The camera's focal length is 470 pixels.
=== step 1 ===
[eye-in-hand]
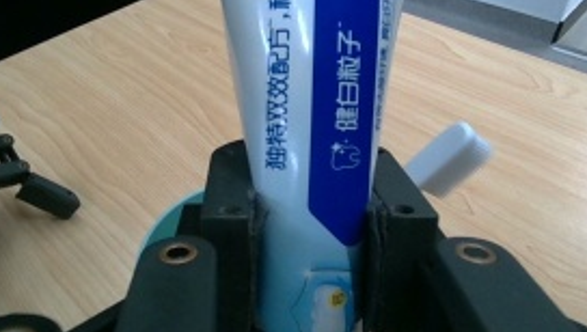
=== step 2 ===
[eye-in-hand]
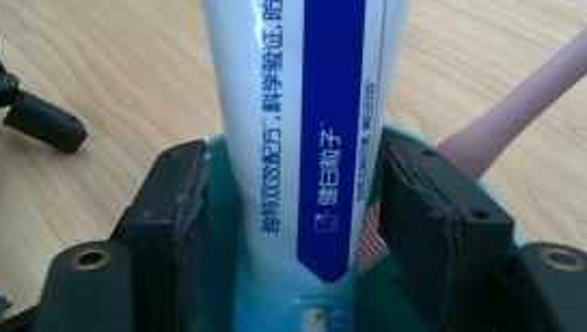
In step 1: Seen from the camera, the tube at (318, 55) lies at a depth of 3.0 inches.
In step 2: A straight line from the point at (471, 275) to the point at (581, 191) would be 7.1 inches long.
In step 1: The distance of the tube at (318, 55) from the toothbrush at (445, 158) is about 3.8 inches.
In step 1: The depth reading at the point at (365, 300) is 3.4 inches.
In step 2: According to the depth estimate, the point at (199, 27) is 12.7 inches from the camera.
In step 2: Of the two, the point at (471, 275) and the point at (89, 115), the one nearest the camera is the point at (471, 275).
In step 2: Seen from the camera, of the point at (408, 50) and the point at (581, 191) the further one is the point at (408, 50).
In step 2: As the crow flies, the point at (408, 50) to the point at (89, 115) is 7.8 inches.
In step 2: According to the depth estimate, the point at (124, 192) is 9.4 inches from the camera.
